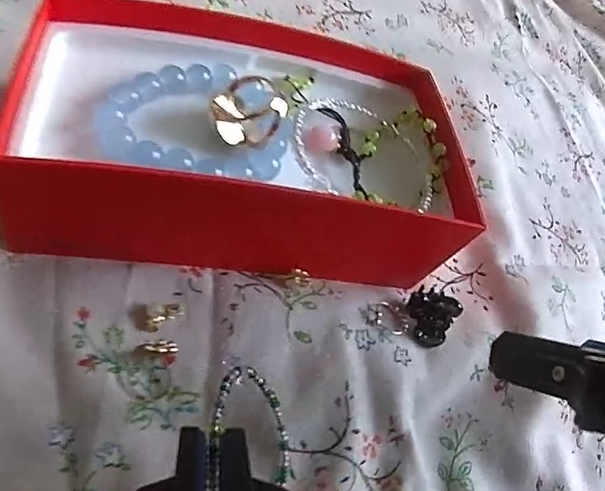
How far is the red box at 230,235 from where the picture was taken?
about 17.9 cm

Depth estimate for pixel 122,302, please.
about 17.6 cm

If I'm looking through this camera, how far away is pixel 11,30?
about 22.2 cm

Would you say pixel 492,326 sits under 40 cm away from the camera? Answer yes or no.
yes

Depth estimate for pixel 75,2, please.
about 17.5 cm

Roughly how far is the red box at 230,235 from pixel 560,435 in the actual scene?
about 19.1 cm

